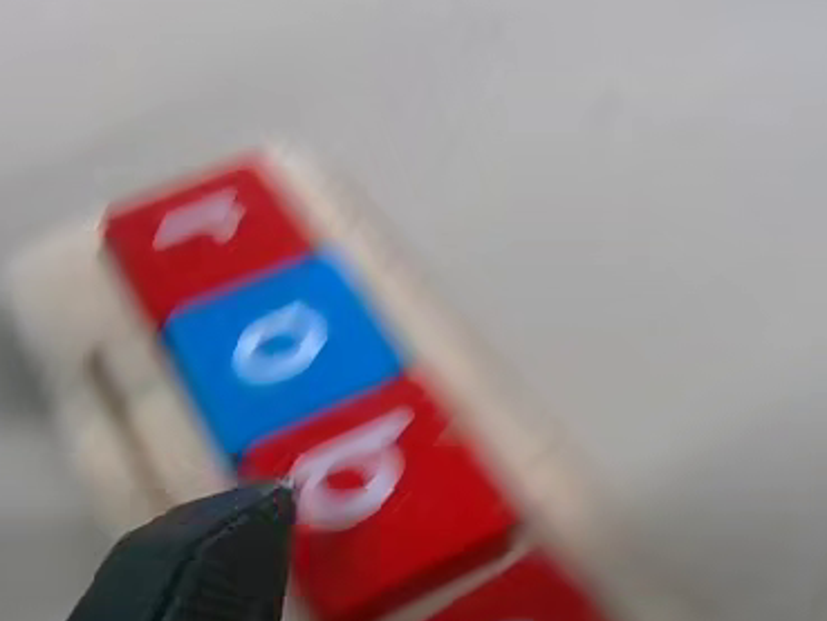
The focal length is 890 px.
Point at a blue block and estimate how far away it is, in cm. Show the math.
Pixel: (287, 344)
Opposite edges: (192, 392), (364, 304)
Span in the image = √((364 - 192)² + (392 - 304)²) = 193 px
Actual span ≈ 3.1 cm
Depth = focal length × actual span / span in the image = 890 × 3.1 / 193 = 14.3 cm
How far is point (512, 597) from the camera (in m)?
0.115
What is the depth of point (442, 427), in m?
0.132
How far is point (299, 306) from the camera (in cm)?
14.8
